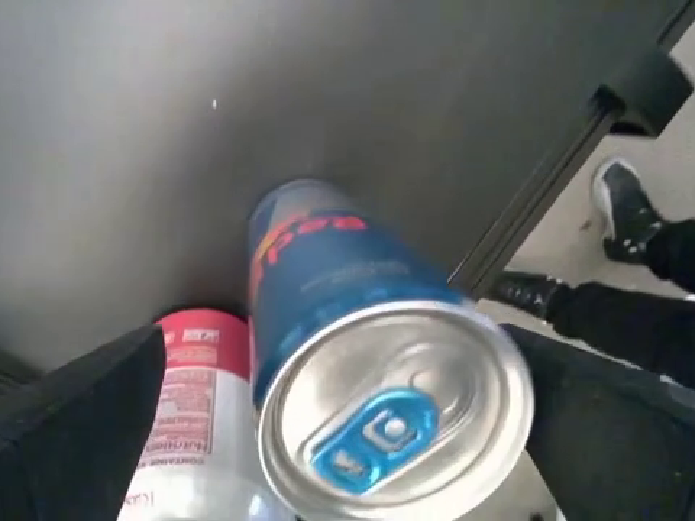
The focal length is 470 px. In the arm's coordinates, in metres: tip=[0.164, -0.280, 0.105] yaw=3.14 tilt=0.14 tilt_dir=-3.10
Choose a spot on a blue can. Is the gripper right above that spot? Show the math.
Blue can: pixel (358, 310)
Spot straight below the gripper: (325, 347)
Gap right in the image ≈ -0.001 m
Gap up in the image ≈ 0.022 m
Image right, in the arm's axes = (cos(yaw), sin(yaw)) = (cos(3.14), sin(3.14)) = (-1.000, 0.002)
Image up, in the arm's axes = (-sin(yaw), cos(yaw)) = (-0.002, -1.000)
Move = gap right × image right + gap up × image up = -0.001 × (-1.000, 0.002) + 0.022 × (-0.002, -1.000) = (0.001, -0.022) m
Goal = tip + move = (0.164, -0.280) + (0.001, -0.022) = (0.165, -0.302) m
Distance to move = √(0.001² + (-0.022)²) = 0.022 m
Lined up (within 0.02 m)? 0.022 ≥ 0.02, so no
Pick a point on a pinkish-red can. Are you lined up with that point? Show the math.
Pinkish-red can: pixel (194, 398)
Spot straight below the gripper: (325, 347)
Gap right in the image ≈ -0.033 m
Gap up in the image ≈ -0.032 m
Image right, in the arm's axes = (cos(yaw), sin(yaw)) = (cos(3.14), sin(3.14)) = (-1.000, 0.002)
Image up, in the arm's axes = (-sin(yaw), cos(yaw)) = (-0.002, -1.000)
Move = gap right × image right + gap up × image up = -0.033 × (-1.000, 0.002) + (-0.032) × (-0.002, -1.000) = (0.033, 0.032) m
Goal = tip + move = (0.164, -0.280) + (0.033, 0.032) = (0.197, -0.248) m
Distance to move = √(0.033² + 0.032²) = 0.046 m
Lined up (within 0.02 m)? 0.046 ≥ 0.02, so no
